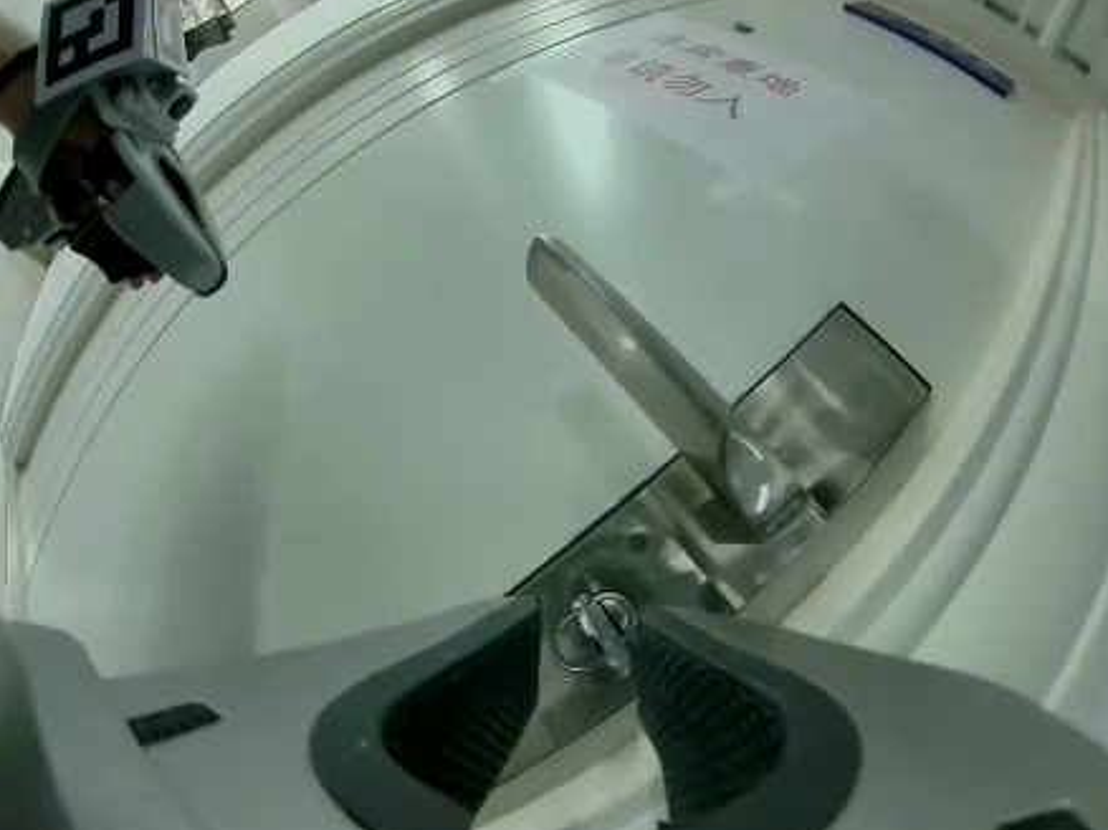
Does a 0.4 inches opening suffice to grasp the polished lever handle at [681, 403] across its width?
nope
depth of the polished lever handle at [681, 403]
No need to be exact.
12 centimeters
